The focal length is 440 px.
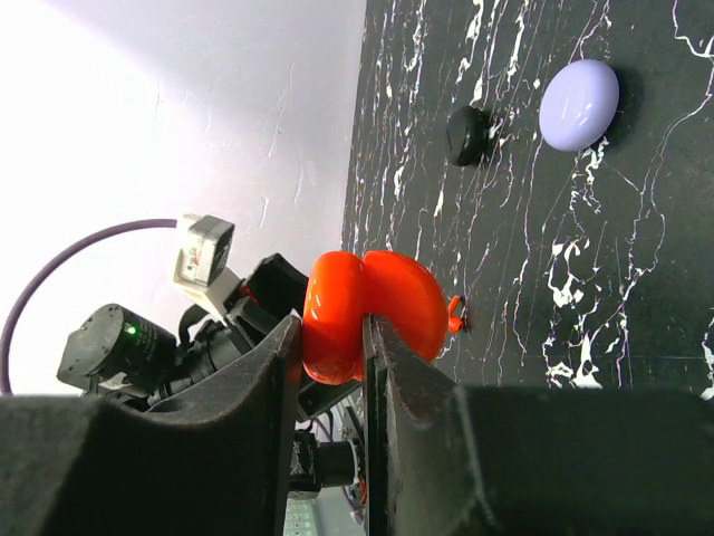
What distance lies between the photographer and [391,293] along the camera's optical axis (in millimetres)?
151

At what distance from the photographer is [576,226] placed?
26.0cm

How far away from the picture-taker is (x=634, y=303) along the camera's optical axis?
220 millimetres

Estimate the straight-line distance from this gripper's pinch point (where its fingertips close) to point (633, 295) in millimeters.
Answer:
165

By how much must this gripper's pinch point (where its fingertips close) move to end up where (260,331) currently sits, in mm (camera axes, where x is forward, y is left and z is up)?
(148, 58, -23)

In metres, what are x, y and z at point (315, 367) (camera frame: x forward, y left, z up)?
(0.142, 0.014, -0.031)

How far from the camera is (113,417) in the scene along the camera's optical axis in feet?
0.11

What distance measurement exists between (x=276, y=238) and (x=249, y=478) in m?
0.77

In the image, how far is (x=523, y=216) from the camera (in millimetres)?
309

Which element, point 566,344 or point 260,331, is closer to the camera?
point 566,344

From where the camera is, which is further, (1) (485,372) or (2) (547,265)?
(1) (485,372)

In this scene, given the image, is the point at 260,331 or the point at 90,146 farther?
the point at 90,146

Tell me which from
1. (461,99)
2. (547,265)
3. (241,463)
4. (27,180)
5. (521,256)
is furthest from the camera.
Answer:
(27,180)

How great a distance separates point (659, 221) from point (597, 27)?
12.4 cm

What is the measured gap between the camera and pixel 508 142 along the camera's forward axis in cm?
33.0

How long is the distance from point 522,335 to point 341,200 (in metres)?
0.57

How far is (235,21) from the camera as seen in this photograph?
697 millimetres

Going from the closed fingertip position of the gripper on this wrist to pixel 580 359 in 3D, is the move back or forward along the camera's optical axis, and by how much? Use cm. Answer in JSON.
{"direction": "forward", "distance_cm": 10.4}

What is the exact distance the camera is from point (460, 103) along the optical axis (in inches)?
15.89

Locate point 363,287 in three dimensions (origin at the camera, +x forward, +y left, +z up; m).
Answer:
(0.145, -0.002, -0.005)

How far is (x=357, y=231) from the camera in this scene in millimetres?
719

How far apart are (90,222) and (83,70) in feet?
0.77

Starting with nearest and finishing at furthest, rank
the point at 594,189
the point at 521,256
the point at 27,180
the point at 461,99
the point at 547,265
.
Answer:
1. the point at 594,189
2. the point at 547,265
3. the point at 521,256
4. the point at 461,99
5. the point at 27,180

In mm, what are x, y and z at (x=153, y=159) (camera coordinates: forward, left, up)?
(725, 340, 188)

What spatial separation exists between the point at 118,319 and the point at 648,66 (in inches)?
13.97

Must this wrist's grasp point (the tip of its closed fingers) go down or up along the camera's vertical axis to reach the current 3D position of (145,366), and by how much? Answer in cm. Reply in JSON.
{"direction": "down", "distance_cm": 5.2}

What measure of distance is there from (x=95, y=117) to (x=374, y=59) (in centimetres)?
44.8
